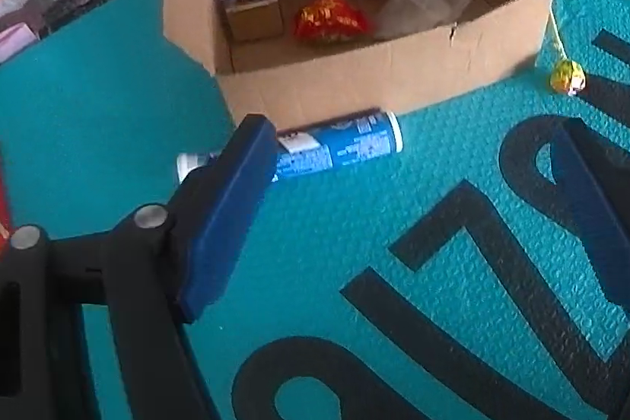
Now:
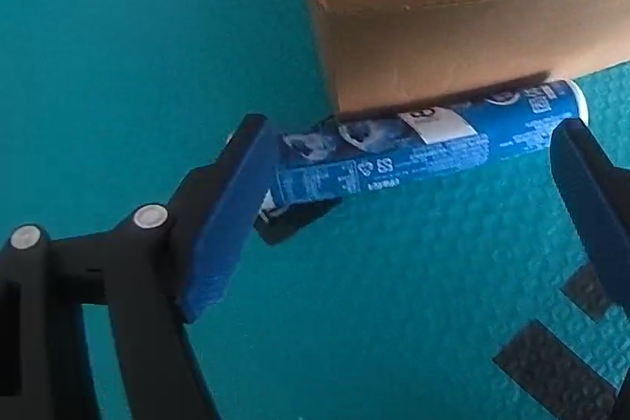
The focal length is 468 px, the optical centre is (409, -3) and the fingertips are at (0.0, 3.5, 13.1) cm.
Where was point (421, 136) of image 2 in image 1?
[288, 149]
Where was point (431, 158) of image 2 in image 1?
[293, 161]
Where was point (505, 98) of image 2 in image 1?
[343, 124]
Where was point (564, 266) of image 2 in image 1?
[390, 233]
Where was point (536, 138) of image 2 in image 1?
[363, 149]
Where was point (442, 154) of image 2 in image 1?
[300, 159]
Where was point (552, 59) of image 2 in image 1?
[381, 99]
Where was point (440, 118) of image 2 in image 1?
[299, 138]
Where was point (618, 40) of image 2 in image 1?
[429, 82]
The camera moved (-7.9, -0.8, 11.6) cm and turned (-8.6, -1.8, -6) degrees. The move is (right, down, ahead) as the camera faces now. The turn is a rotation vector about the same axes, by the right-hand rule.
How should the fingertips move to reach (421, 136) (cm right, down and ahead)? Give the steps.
In image 1: (288, 149)
Lens distortion: too large to triangulate
Estimated depth ≈ 17.0 cm
Right of the camera ≈ 0.4 cm
Down from the camera ≈ 5.2 cm
Offset = (right, down, depth) - fingertips = (0.4, 5.2, 17.0) - (0.0, 3.5, 13.1) = (0.4, 1.7, 3.9) cm
Between the fingers? no
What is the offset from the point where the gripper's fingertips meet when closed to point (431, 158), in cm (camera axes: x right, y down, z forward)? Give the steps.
In image 1: (293, 161)
Lens distortion: too large to triangulate
Estimated depth ≈ 16.8 cm
Right of the camera ≈ 0.8 cm
Down from the camera ≈ 6.0 cm
Offset = (right, down, depth) - fingertips = (0.8, 6.0, 16.8) - (0.0, 3.5, 13.1) = (0.8, 2.5, 3.7) cm
Between the fingers? no
